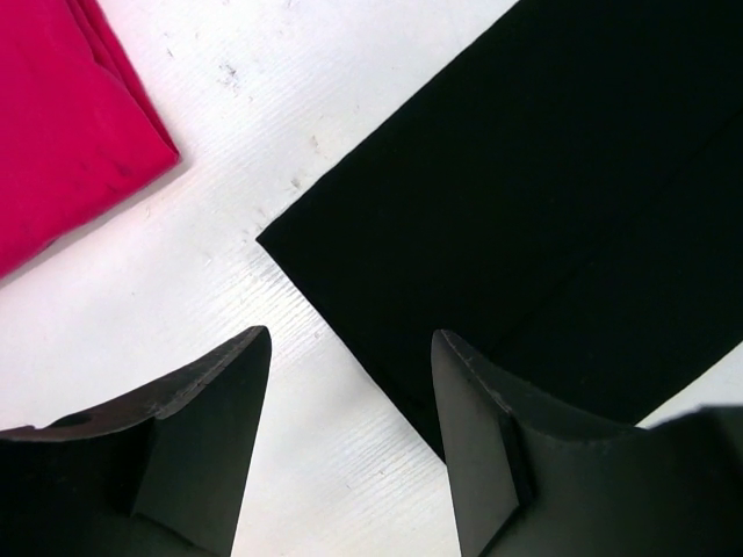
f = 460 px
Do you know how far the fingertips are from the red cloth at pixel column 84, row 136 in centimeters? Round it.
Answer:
23 centimeters.
